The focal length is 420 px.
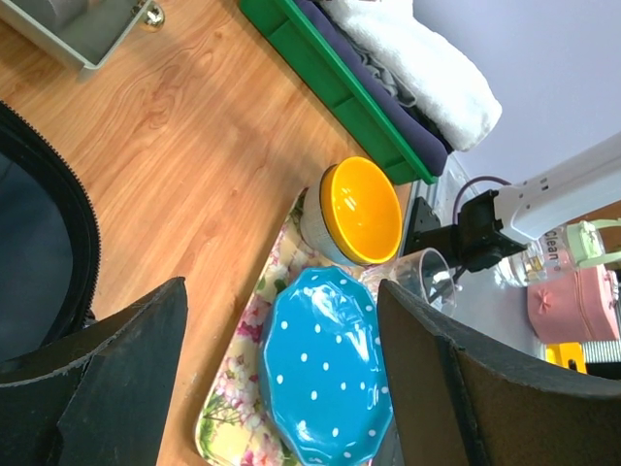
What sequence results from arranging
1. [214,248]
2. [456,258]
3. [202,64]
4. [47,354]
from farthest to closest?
[456,258], [202,64], [214,248], [47,354]

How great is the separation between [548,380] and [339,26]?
54.0 centimetres

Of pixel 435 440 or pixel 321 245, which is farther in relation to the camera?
pixel 321 245

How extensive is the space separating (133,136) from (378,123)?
327 millimetres

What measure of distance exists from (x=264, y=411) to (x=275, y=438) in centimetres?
2.8

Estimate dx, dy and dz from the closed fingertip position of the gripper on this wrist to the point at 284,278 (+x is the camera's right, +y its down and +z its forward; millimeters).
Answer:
(-16, 27, 279)

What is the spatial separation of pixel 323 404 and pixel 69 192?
0.31 meters

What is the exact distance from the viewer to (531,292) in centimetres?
96.7

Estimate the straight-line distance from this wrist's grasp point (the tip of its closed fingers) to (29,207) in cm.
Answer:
13.9

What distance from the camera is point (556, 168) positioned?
499mm

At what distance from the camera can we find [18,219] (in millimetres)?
200

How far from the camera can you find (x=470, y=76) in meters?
0.59

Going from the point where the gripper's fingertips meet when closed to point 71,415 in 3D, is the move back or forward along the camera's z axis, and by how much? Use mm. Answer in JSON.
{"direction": "back", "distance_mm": 83}

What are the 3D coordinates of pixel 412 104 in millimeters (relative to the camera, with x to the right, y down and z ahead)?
(137, -174, 577)

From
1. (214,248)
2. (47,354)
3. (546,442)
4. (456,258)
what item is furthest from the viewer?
(456,258)

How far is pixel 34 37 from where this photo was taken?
0.23 meters

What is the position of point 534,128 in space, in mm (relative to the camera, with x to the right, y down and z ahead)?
(407, -190, 789)

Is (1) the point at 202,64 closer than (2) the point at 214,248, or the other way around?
(2) the point at 214,248

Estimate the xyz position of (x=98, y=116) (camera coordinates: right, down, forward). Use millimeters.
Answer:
(-170, -94, 325)

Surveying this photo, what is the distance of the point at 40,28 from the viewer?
0.711ft

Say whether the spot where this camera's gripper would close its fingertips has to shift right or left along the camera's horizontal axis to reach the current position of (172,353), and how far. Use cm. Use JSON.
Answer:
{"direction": "left", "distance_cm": 3.2}

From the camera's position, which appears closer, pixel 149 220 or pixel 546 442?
pixel 546 442

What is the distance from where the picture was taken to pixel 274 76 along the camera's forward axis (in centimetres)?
50.8

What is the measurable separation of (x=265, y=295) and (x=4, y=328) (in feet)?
0.77

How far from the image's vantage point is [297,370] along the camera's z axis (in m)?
0.39

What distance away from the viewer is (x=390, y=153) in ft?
1.98

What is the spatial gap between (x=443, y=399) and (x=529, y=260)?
90.3 centimetres
